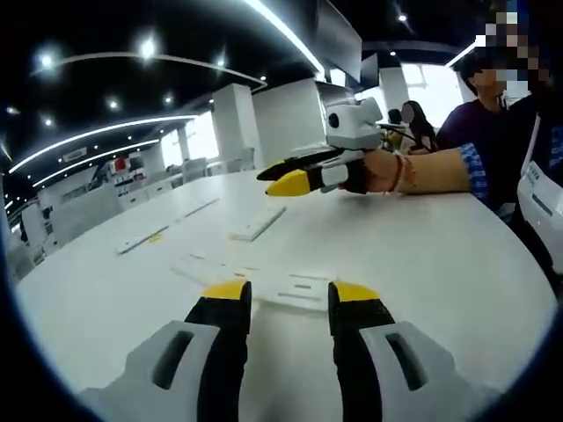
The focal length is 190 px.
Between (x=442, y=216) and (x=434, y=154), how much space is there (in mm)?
129

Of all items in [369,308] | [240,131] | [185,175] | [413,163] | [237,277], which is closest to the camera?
[369,308]

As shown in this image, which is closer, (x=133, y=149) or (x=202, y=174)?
(x=202, y=174)

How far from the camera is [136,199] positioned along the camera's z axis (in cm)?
177.3

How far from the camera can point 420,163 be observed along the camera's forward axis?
0.245 metres

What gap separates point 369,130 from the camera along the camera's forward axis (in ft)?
0.762

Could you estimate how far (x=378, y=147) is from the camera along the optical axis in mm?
253

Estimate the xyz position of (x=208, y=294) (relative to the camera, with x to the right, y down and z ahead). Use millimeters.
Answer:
(-43, 47, 87)

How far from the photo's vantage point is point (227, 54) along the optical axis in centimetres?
243.4

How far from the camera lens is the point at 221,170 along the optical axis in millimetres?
3067

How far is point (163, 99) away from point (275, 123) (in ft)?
10.050

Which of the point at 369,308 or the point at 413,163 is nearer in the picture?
the point at 369,308

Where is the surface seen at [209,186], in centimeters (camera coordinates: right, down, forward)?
(-30.3, -8.3, 67.9)

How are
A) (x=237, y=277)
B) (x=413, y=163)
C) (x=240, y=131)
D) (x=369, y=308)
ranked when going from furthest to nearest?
(x=240, y=131)
(x=413, y=163)
(x=237, y=277)
(x=369, y=308)

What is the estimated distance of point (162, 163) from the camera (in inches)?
203.42

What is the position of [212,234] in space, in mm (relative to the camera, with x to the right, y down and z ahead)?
(-116, 40, 269)

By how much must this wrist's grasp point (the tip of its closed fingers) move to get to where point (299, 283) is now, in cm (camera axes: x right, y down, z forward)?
(1.2, 1.4, 2.5)

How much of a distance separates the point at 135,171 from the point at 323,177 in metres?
6.601

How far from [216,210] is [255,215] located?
0.386ft

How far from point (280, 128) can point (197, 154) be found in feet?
9.027

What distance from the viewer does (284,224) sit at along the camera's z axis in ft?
0.865

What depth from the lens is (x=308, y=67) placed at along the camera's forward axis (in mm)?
3665

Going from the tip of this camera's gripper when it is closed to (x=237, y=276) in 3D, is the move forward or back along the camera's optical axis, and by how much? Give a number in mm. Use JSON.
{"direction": "forward", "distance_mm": 44}

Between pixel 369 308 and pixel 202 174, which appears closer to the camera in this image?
pixel 369 308

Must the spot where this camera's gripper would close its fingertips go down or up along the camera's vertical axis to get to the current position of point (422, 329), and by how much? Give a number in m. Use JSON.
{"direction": "down", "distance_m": 0.025}

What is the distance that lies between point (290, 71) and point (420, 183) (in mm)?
4902

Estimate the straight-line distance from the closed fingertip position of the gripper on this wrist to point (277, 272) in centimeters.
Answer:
4.4
